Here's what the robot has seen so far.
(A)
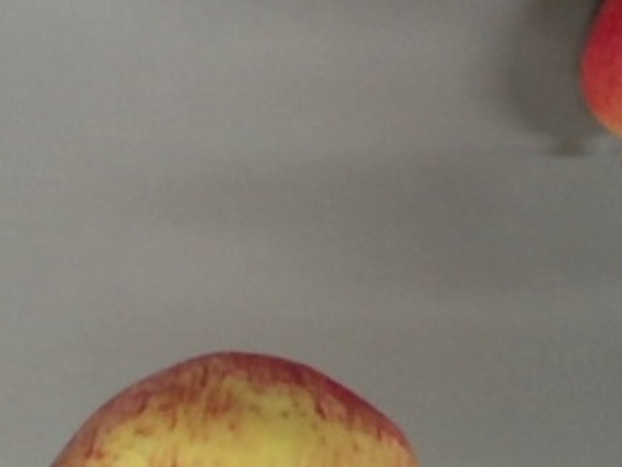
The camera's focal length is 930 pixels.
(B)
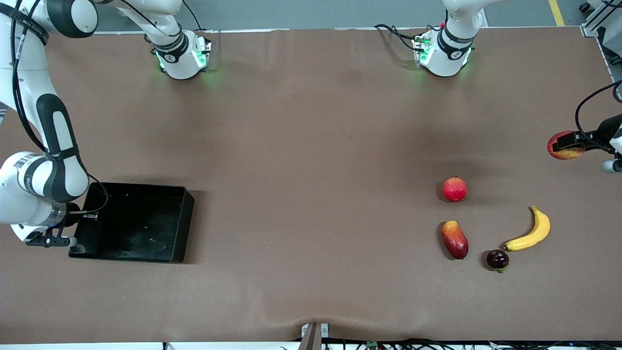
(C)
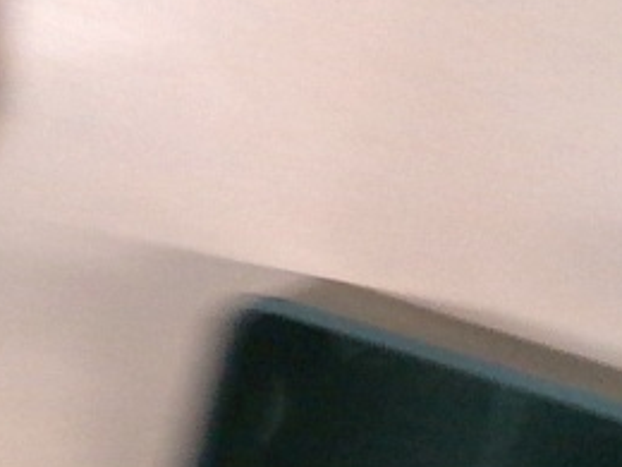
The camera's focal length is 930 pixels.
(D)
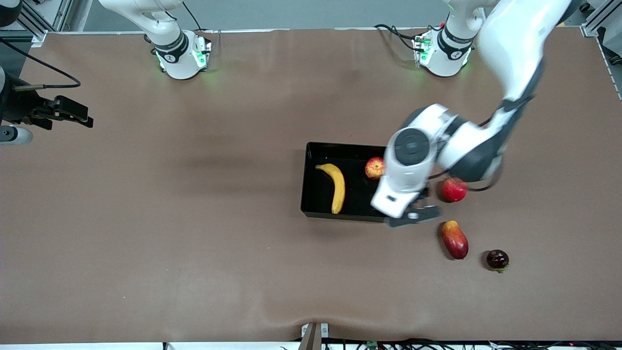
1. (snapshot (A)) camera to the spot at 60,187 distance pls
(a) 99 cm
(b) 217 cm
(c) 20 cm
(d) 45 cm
d
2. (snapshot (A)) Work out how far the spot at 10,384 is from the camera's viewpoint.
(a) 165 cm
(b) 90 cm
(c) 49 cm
c
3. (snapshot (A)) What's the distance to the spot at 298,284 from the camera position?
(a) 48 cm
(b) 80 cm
a
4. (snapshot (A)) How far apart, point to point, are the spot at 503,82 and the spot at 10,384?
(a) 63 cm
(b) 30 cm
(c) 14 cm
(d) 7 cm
b
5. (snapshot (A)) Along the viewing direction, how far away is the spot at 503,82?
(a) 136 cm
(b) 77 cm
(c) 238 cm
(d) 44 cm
d
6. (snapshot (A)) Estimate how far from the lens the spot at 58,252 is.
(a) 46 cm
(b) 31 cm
a
